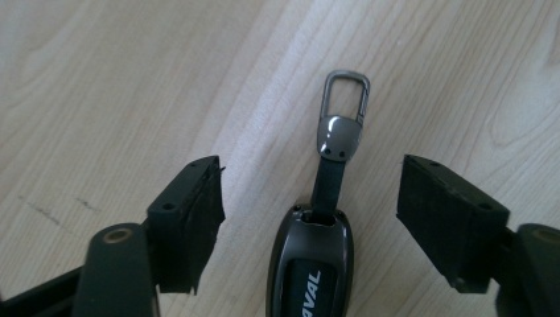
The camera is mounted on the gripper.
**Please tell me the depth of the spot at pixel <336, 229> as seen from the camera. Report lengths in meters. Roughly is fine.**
about 0.13 meters

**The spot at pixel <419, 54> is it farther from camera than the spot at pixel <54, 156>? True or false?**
false

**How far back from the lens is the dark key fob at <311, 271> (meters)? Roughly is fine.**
about 0.13 meters

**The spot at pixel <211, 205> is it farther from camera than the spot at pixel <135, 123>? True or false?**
false

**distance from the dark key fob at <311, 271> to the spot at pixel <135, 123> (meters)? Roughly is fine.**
about 0.12 meters

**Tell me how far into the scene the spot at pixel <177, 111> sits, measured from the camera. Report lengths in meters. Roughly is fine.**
about 0.15 meters

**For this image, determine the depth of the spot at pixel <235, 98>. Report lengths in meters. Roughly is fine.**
about 0.15 meters

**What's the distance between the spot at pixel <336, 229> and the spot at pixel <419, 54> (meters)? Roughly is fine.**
about 0.09 meters

